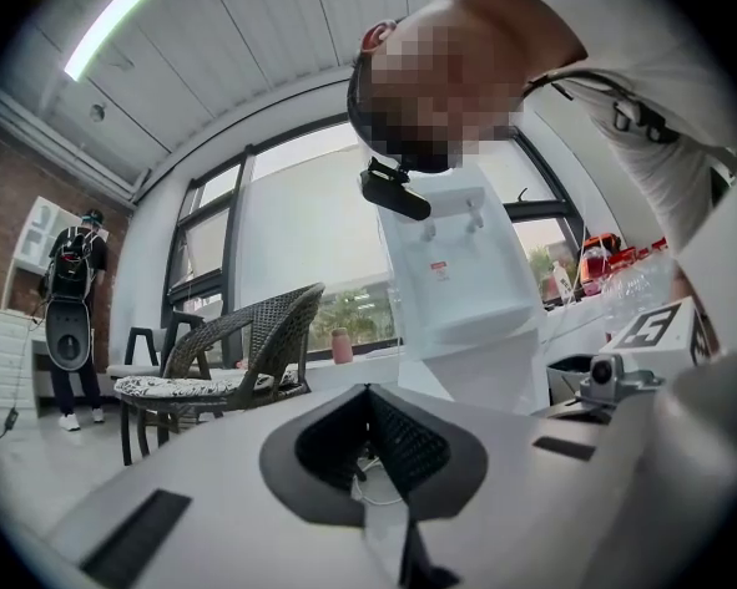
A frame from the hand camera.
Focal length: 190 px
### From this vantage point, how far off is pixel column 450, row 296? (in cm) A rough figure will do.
roughly 37 centimetres

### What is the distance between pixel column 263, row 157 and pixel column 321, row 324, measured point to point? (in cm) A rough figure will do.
roughly 184 centimetres

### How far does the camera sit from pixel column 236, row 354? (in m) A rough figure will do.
roughly 1.05 metres

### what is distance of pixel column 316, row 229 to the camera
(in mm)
roughly 1218 millimetres

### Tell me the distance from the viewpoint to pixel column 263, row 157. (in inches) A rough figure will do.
roughly 60 inches

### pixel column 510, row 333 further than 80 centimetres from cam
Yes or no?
no

